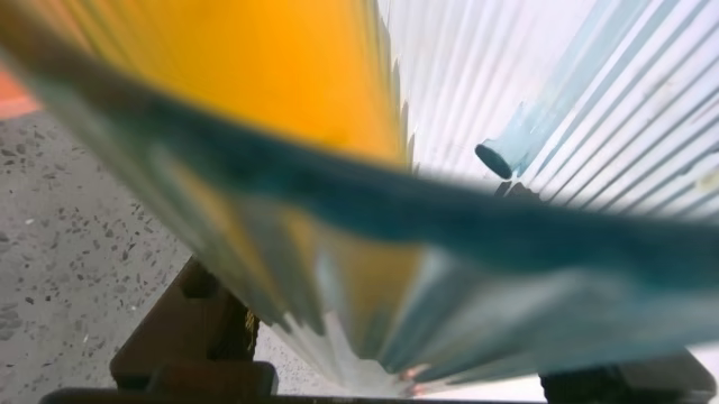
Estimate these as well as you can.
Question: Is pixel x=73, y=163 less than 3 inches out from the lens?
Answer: no

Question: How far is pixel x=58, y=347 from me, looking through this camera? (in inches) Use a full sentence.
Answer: The depth at pixel x=58, y=347 is 5.7 inches.

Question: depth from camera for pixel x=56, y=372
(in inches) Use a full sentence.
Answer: From the viewpoint of this photo, pixel x=56, y=372 is 5.7 inches away.

